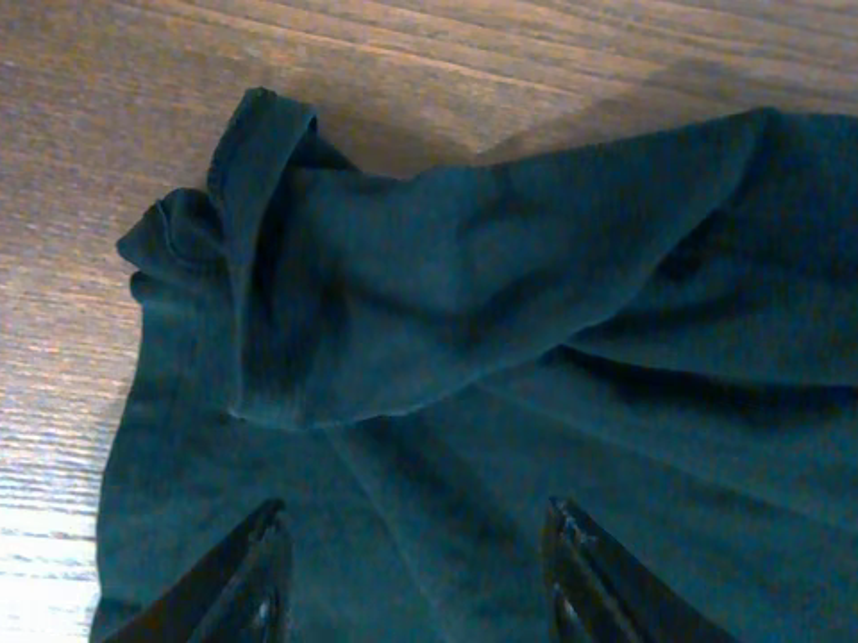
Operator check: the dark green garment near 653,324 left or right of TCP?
right

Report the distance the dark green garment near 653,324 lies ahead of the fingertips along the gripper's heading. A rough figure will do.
7cm

